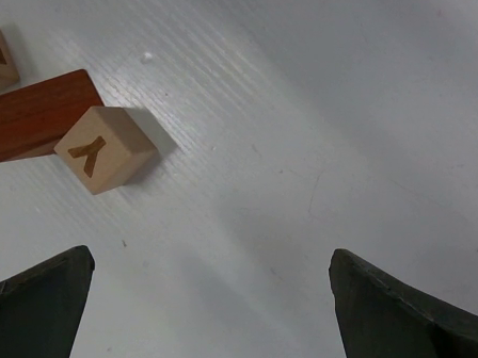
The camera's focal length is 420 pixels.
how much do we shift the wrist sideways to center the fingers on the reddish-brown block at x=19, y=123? 0.093 m left
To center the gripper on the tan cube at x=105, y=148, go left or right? left
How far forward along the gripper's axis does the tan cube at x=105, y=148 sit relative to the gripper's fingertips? around 0.061 m
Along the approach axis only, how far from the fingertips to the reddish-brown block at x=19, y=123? around 0.076 m
